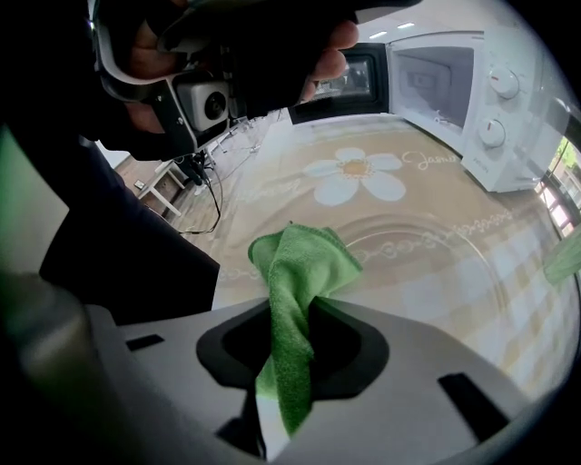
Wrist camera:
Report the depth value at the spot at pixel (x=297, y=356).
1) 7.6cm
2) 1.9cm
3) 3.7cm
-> 1
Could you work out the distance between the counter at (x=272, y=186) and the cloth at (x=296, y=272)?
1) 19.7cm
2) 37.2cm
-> 1
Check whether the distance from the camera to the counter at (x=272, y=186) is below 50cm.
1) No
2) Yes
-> 2
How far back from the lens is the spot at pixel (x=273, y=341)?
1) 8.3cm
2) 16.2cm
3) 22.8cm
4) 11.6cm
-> 1
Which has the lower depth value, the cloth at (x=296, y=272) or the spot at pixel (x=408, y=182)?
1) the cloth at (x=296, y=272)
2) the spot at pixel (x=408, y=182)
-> 1
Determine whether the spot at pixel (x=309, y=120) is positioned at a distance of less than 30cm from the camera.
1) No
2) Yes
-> 1
